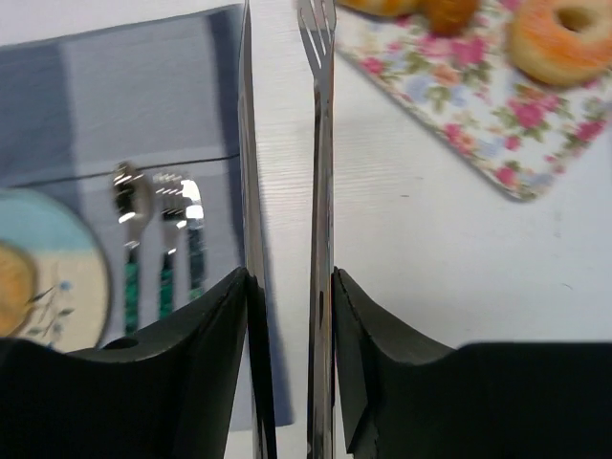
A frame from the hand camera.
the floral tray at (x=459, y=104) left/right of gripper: right
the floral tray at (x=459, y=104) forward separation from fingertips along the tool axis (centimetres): 23.4
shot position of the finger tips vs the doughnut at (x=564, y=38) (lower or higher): lower
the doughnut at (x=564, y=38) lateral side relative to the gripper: right
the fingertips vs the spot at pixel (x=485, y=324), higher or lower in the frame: higher
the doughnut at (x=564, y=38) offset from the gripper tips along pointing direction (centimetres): 24.9
